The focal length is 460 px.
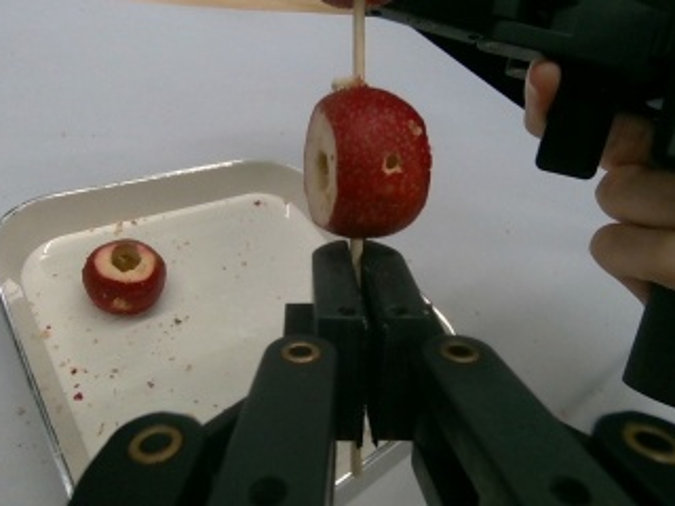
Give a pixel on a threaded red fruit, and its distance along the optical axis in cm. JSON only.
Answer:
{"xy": [370, 161], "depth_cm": 7.4}

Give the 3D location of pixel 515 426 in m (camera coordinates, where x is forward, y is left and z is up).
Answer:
(0.054, -0.020, -0.020)

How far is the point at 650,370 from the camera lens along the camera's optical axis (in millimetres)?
129

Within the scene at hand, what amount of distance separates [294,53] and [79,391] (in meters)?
0.337

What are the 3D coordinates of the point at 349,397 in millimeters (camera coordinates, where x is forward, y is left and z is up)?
(75, -2, -24)

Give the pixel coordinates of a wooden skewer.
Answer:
(359, 43)

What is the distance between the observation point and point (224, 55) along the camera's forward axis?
35.2 centimetres

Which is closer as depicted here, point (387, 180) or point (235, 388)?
point (387, 180)

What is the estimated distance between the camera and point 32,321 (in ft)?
0.507

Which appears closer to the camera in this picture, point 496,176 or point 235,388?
point 235,388

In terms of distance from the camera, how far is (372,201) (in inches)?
3.02

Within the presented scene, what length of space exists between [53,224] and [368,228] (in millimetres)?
156

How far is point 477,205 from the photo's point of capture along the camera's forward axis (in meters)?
0.318

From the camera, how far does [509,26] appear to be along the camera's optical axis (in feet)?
0.415

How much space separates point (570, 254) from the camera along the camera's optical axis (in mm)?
312

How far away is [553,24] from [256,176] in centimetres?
15.2

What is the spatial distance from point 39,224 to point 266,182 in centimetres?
11.0

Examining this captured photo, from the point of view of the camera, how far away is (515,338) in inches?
9.38

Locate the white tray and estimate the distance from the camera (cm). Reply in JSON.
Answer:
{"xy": [17, 224], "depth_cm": 16.6}

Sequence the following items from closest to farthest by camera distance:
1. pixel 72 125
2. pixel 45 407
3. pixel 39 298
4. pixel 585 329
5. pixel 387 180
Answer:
pixel 387 180, pixel 45 407, pixel 39 298, pixel 72 125, pixel 585 329
